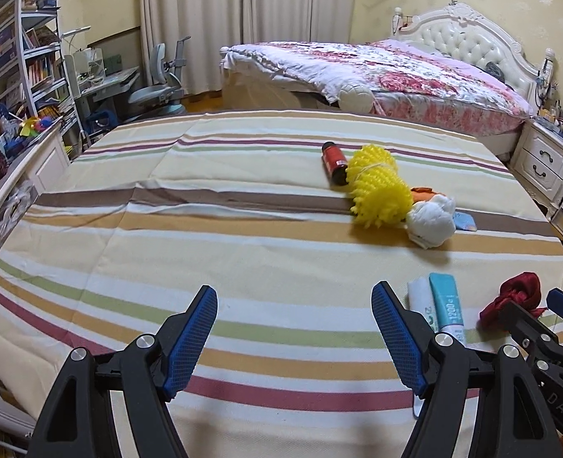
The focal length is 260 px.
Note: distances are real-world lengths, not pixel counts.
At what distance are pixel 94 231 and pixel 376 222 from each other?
27.4 cm

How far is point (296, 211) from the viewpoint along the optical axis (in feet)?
0.748

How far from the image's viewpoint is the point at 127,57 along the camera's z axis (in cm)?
184.6

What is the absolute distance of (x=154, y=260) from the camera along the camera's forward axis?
19.1cm

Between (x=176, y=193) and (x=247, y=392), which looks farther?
(x=176, y=193)

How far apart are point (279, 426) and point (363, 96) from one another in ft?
2.129

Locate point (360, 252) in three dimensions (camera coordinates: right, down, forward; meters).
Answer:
(0.062, 0.018, 0.194)

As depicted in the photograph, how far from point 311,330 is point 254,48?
4.921 ft

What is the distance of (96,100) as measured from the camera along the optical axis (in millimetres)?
1406

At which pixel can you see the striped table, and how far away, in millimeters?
(165, 235), 210 millimeters

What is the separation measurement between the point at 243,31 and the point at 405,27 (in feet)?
5.842

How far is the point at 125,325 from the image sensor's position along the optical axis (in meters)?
0.149

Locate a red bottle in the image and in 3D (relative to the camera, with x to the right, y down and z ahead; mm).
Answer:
[334, 162], at (54, -67, 252)

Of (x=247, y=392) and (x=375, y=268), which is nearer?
(x=247, y=392)

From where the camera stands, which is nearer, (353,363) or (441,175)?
(353,363)

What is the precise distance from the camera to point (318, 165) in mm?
285

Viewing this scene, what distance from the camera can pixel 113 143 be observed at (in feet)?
1.248

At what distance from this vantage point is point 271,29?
2177 millimetres

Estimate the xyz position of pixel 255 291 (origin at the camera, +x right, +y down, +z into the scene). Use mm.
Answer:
(-18, 43, 172)
